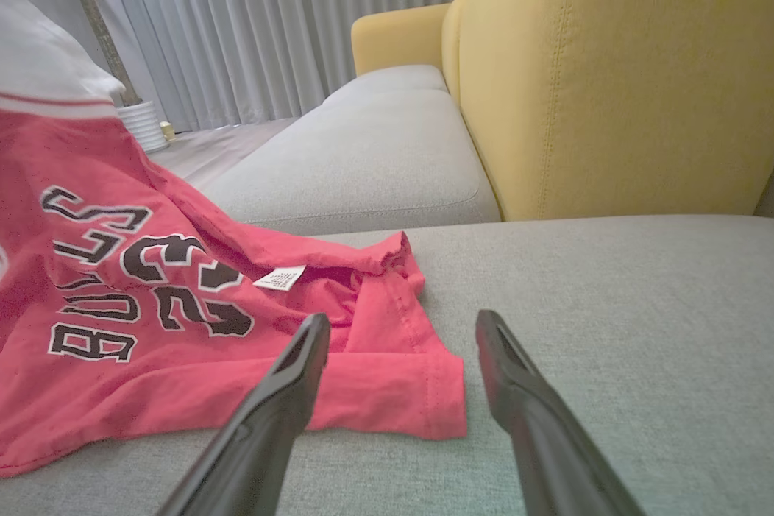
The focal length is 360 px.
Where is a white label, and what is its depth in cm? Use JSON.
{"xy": [280, 278], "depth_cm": 24.7}
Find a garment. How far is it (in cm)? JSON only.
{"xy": [120, 336], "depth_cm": 25.7}
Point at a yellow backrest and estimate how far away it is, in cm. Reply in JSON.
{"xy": [630, 96], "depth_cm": 37.9}
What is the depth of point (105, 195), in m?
0.255
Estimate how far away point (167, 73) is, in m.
3.320
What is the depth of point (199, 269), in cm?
23.0
